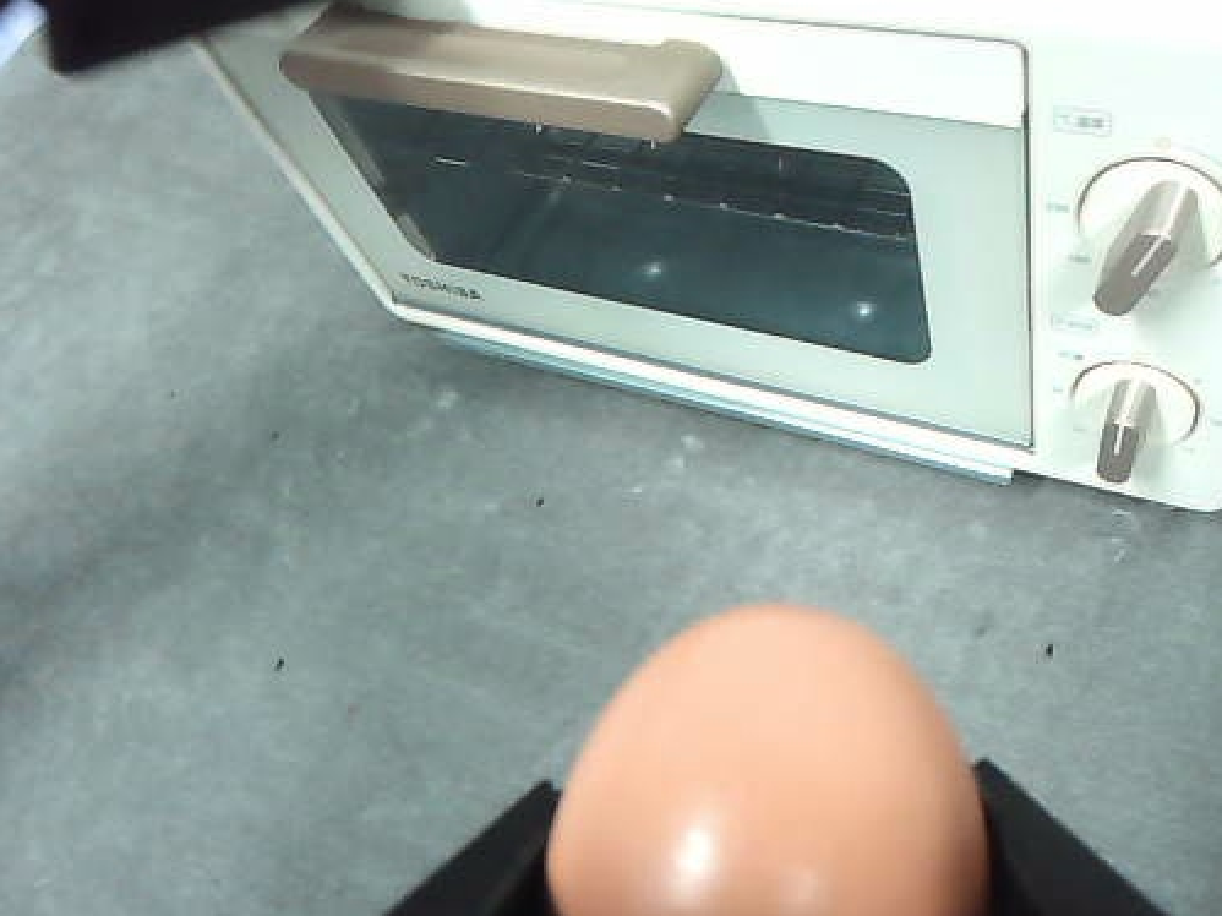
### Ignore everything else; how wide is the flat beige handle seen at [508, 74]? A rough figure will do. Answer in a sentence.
To fit around the flat beige handle seen at [508, 74], the fingers should spread 25 mm.

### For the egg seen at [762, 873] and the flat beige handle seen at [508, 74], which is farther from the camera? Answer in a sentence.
As for the egg seen at [762, 873] and the flat beige handle seen at [508, 74], the farther away is the flat beige handle.

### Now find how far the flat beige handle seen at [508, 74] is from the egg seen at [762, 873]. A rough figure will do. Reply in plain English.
Straight-line distance, the egg seen at [762, 873] to the flat beige handle seen at [508, 74]: 266 mm.

